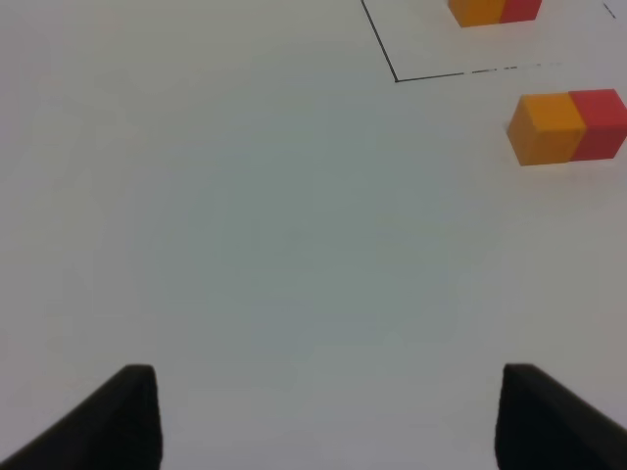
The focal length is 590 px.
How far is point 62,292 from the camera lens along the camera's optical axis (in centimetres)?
37.3

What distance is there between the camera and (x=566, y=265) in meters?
0.396

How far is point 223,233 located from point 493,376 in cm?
19.4

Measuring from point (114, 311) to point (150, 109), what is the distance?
0.620 feet

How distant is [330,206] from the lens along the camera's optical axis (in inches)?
16.64

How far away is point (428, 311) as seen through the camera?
0.370m

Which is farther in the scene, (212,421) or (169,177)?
(169,177)

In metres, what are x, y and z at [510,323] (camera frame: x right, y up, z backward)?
(0.118, -0.052, -0.367)

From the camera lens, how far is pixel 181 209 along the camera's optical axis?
1.369ft

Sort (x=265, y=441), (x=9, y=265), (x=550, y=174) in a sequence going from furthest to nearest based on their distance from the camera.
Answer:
(x=550, y=174) > (x=9, y=265) > (x=265, y=441)

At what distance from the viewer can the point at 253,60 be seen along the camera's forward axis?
0.523m

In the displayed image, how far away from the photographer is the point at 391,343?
0.356 meters

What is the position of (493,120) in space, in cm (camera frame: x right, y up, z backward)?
(14.1, 9.5, -48.4)

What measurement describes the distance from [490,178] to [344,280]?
0.477 feet

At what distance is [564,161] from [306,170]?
196 millimetres

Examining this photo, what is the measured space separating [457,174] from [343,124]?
9.9 centimetres

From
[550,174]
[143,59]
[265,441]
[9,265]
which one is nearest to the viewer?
[265,441]

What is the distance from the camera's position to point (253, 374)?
341 mm

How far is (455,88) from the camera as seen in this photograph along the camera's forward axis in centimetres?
50.8

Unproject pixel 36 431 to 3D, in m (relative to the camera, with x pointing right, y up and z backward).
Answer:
(-0.150, -0.102, -0.319)

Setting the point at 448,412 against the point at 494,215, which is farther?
the point at 494,215

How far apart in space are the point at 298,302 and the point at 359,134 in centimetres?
16.3

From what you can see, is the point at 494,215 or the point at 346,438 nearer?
the point at 346,438
